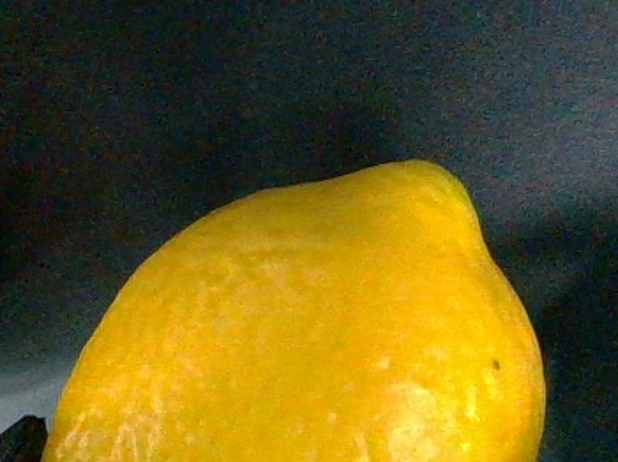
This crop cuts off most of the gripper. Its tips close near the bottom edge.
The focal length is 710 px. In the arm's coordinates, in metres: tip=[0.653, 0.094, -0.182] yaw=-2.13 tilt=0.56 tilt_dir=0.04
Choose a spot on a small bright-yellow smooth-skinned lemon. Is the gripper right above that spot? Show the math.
Small bright-yellow smooth-skinned lemon: pixel (290, 459)
Going straight down, the gripper lands at: (327, 446)
Error right in the image ~ 0.003 m
Error up in the image ~ 0.007 m
Image right, in the arm's axes = (cos(yaw), sin(yaw)) = (cos(-2.13), sin(-2.13)) = (-0.531, -0.848)
Image up, in the arm's axes = (-sin(yaw), cos(yaw)) = (0.848, -0.531)
Move = error right * image right + error up * image up = 0.003 * (-0.531, -0.848) + 0.007 * (0.848, -0.531) = (0.004, -0.006) m
Goal = tip + move = (0.653, 0.094) + (0.004, -0.006) = (0.657, 0.088) m
Length of the move = sqrt(0.004**2 + (-0.006)**2) = 0.007 m
Lined up (within 0.02 m)? 0.007 < 0.02, so yes
